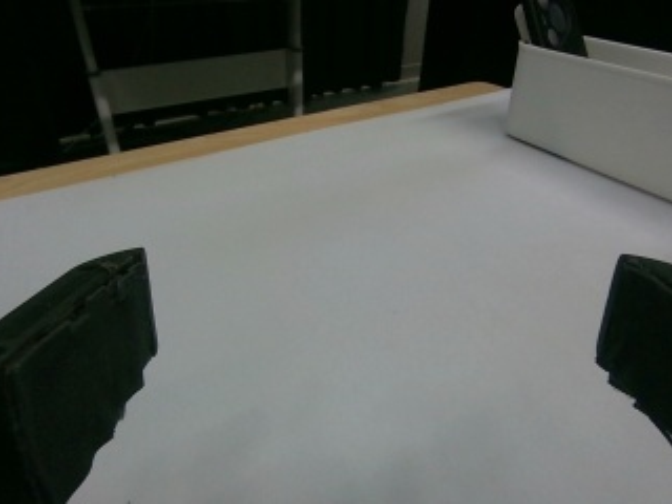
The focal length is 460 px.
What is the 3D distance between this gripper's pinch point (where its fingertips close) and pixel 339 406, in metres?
0.12

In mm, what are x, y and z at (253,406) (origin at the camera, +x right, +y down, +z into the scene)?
(-39, 72, 212)

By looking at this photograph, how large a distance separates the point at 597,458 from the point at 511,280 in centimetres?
12.2

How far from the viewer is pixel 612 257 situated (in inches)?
12.64

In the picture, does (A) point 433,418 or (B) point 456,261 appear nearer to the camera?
(A) point 433,418

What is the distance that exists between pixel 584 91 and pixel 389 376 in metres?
0.34

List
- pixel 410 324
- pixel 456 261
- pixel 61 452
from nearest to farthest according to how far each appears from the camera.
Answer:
1. pixel 61 452
2. pixel 410 324
3. pixel 456 261

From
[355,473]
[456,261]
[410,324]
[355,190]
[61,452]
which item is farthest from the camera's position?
[355,190]

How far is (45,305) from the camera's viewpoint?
66 millimetres

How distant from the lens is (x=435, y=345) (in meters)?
0.25

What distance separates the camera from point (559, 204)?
1.249 feet

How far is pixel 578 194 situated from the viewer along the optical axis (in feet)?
1.30

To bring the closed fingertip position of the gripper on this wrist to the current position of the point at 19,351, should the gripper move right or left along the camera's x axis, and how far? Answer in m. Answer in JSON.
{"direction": "left", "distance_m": 0.049}

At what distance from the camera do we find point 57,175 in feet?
1.41

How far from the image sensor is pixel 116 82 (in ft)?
5.09

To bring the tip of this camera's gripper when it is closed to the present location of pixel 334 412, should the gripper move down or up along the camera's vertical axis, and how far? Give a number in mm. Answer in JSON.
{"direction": "down", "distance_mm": 67}

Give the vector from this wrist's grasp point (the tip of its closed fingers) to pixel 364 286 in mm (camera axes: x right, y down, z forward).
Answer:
(9, 14, 172)

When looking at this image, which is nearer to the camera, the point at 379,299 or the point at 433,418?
the point at 433,418

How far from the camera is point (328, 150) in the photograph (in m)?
0.46

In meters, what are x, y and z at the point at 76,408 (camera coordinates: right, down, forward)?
(-0.038, 0.023, 0.065)

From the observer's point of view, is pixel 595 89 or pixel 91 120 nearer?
pixel 595 89

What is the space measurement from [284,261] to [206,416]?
0.12m

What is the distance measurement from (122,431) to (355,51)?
264.4cm

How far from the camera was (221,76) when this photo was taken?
68.76 inches

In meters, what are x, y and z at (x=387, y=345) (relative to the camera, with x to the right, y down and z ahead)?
(0.028, 0.051, 0.247)

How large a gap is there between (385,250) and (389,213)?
51 mm

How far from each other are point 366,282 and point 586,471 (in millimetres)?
150
